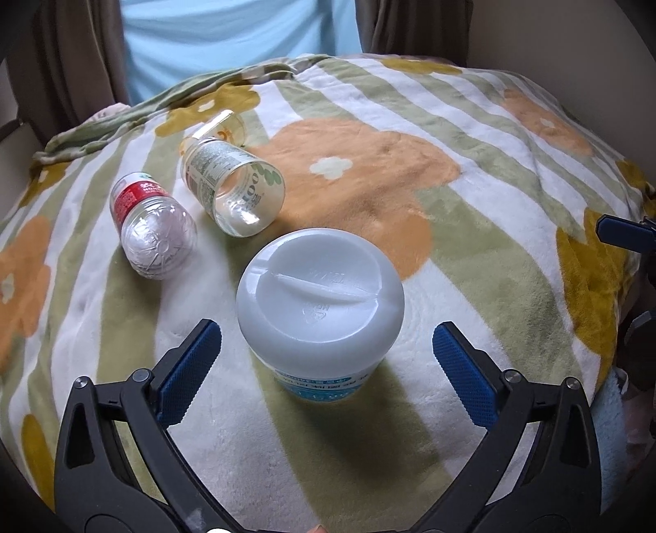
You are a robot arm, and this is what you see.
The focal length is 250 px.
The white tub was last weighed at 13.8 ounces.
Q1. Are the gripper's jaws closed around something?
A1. No, they're open and empty

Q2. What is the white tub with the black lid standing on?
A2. The tub's lid is white, not black, and it stands on a patterned fabric cover.

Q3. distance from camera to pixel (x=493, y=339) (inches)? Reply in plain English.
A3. Somewhere near 4.9 inches.

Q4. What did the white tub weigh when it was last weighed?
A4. The white tub weighed 13.8 ounces.

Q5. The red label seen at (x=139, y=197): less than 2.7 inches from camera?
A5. No

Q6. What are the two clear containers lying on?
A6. A striped, flowered fabric cover

